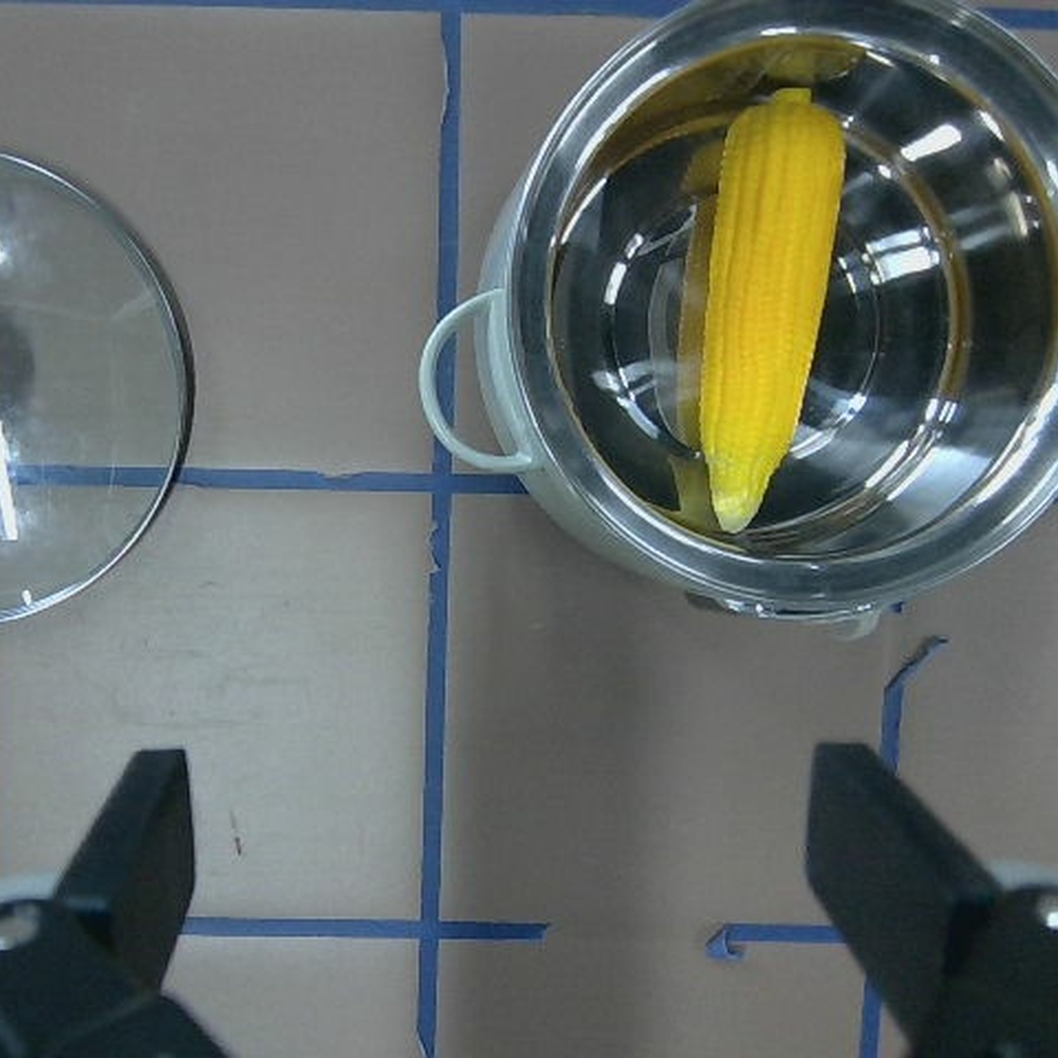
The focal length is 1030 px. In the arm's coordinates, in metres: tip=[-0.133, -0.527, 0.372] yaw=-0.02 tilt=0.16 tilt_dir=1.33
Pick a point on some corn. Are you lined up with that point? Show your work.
Corn: at (785, 153)
Going straight down, the gripper lands at: (439, 562)
Offset right in the picture ≈ 0.143 m
Offset up in the picture ≈ 0.176 m
Picture right, in the arm's axes = (cos(yaw), sin(yaw)) = (cos(-0.02), sin(-0.02)) = (1.000, -0.020)
Picture up, in the arm's axes = (-sin(yaw), cos(yaw)) = (0.020, 1.000)
Move = offset right · picture right + offset up · picture up = 0.143 · (1.000, -0.020) + 0.176 · (0.020, 1.000) = (0.147, 0.173) m
Target = tip + move = (-0.133, -0.527) + (0.147, 0.173) = (0.014, -0.354) m
Distance to move = √(0.147² + 0.173²) = 0.227 m
Lined up (within 0.02 m)? 0.227 ≥ 0.02, so no
